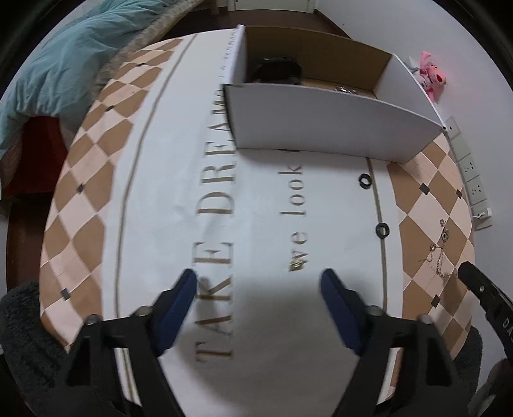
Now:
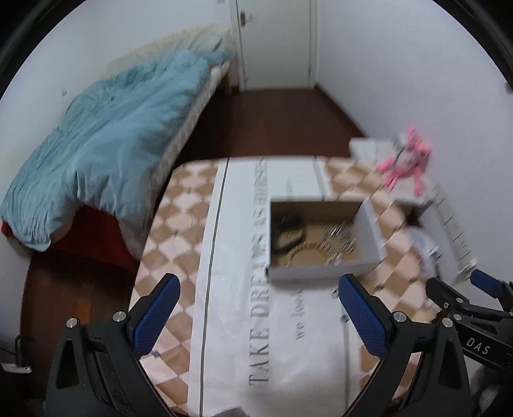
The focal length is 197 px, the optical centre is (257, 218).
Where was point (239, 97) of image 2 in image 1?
[227, 17]
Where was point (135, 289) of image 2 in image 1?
[53, 197]
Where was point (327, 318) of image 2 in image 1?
[352, 225]
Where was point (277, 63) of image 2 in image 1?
out of view
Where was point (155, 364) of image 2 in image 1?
[64, 312]
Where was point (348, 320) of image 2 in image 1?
[387, 235]
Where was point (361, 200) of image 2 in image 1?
[389, 54]
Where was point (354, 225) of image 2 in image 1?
[378, 94]
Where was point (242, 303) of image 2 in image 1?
[184, 187]
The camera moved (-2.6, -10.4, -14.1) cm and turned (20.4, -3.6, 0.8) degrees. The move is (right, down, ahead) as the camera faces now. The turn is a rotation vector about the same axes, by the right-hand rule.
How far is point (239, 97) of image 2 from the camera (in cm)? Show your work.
Same point in image 1: (227, 17)
Lens distortion: too large to triangulate
Estimated depth: about 189.6 cm
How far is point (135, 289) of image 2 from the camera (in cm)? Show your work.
Same point in image 1: (53, 197)
Lens distortion: too large to triangulate
Estimated depth: about 30.7 cm
